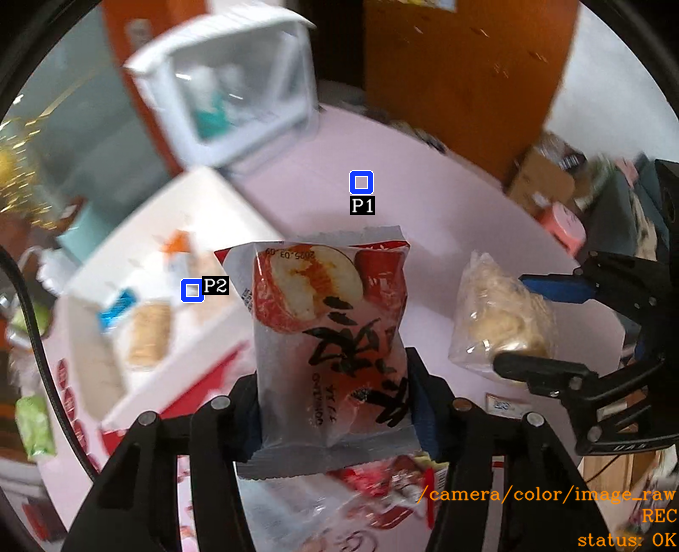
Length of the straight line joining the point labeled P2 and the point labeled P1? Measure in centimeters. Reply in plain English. Just about 30.3 cm.
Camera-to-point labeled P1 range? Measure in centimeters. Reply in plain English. About 40.1 cm.
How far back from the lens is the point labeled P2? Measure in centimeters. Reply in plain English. Roughly 29.6 cm from the viewpoint.
